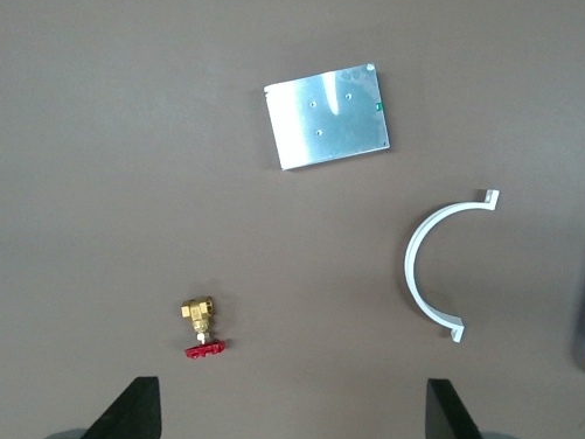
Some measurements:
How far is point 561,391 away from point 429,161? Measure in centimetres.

The vector from point 561,391 to point 429,161 has a length of 36.7 centimetres.

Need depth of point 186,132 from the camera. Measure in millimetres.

Measured from the camera, point 186,132 is 584 millimetres away.

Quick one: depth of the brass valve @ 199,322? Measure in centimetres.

The distance from the camera to the brass valve @ 199,322 is 59.3 centimetres.

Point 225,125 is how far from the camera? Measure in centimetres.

In this image, the depth of point 225,125 is roughly 57.9 centimetres.

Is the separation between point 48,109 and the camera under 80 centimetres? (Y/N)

Y

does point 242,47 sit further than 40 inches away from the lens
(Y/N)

N

